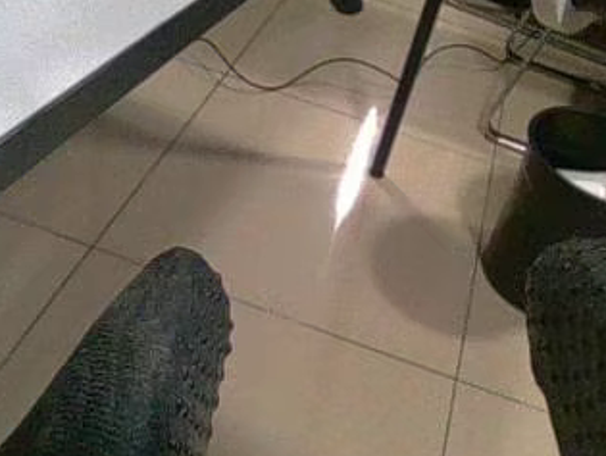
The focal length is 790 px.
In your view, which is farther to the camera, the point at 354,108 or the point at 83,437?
the point at 354,108

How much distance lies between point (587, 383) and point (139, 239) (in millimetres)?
1065

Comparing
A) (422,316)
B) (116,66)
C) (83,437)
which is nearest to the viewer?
(83,437)

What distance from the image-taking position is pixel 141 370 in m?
0.07

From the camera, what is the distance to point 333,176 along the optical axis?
130.5cm

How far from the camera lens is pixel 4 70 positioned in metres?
0.22

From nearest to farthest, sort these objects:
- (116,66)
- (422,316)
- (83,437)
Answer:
1. (83,437)
2. (116,66)
3. (422,316)

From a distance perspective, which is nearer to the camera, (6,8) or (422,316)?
(6,8)

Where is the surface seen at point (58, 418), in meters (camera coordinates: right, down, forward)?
(-0.021, 0.016, 0.067)

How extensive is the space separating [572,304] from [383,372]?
0.97 m

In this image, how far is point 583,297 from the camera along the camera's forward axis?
89 mm

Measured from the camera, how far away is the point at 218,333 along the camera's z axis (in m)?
0.10

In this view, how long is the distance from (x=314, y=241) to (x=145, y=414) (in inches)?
43.99

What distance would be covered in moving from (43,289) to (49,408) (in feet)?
3.29

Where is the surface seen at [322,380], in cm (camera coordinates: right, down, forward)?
(2.5, 19.5, 101.1)

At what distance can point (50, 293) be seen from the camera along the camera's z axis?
3.330 feet

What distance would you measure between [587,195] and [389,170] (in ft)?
1.27

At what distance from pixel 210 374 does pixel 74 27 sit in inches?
7.00

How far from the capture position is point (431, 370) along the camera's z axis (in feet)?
3.47

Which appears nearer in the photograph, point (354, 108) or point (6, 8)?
point (6, 8)

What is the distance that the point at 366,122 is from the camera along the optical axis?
4.707 feet

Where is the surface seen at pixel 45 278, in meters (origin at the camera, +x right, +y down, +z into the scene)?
(-0.338, 0.066, 1.031)

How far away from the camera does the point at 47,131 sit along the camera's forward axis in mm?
211
